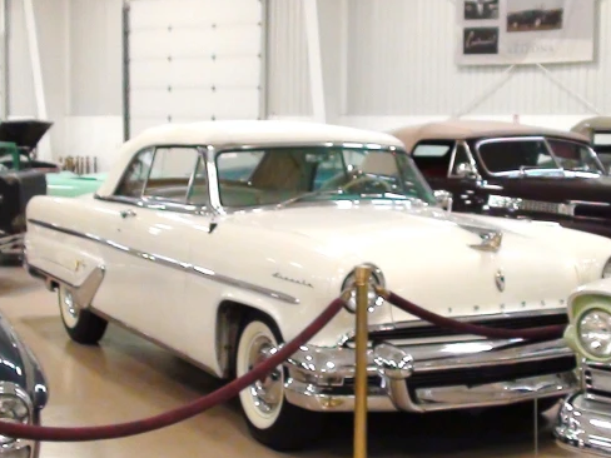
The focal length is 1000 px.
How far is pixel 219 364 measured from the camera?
492cm

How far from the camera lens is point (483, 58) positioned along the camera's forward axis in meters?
14.2

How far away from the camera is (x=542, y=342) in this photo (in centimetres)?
451

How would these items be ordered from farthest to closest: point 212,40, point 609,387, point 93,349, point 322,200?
1. point 212,40
2. point 93,349
3. point 322,200
4. point 609,387

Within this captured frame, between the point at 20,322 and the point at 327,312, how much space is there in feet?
15.3

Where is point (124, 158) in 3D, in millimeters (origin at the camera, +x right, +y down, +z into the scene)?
(-1175, -460, 6509)

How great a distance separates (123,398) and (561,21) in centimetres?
975

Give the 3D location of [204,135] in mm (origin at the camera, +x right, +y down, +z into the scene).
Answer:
(-574, -532, 5696)

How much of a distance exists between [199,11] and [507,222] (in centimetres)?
1310

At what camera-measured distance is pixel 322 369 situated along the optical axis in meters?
4.13

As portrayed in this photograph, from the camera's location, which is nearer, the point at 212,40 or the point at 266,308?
the point at 266,308

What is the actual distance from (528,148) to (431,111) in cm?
685

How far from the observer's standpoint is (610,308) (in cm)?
368

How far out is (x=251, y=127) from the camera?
5.84 metres

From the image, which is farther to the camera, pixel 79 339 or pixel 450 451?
pixel 79 339

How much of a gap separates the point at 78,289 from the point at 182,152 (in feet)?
4.02

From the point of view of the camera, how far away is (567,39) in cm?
1341

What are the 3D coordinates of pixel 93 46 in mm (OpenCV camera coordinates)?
(-4238, -3641, 19995)

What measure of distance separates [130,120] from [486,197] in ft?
40.9

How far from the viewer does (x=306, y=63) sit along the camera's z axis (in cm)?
1625

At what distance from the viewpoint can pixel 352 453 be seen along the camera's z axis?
15.7 ft

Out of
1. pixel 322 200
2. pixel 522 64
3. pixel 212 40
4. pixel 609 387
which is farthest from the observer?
pixel 212 40

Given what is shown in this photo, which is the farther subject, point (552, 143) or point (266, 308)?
point (552, 143)
